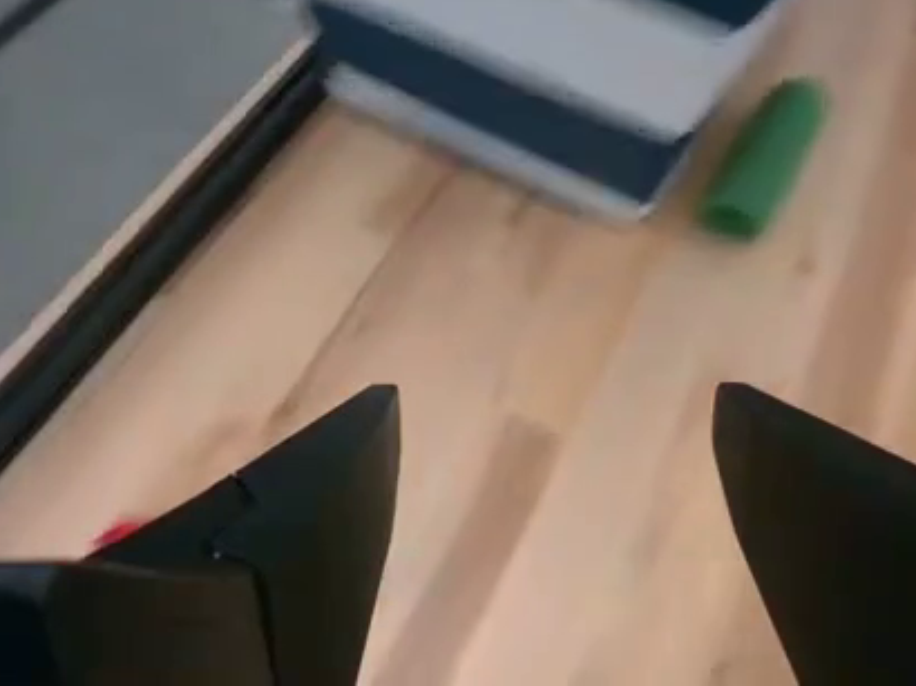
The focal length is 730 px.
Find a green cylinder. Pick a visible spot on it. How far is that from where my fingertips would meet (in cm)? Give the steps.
Where the fingertips would meet: at (568, 417), depth ~ 11.0 cm
Green cylinder: at (776, 137), depth ~ 41.2 cm
Ahead = object depth - fingertip depth = 41.2 - 11.0 = 30.2 cm
Right of the fingertips ~ 14.7 cm
Down from the fingertips ~ -10.7 cm
Total distance = sqrt(ahead**2 + right**2 + down**2) = sqrt(30.2**2 + 14.7**2 + (-10.7)**2) = 35.3 cm
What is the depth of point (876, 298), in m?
0.392
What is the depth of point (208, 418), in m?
0.355
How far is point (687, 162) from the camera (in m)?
0.438
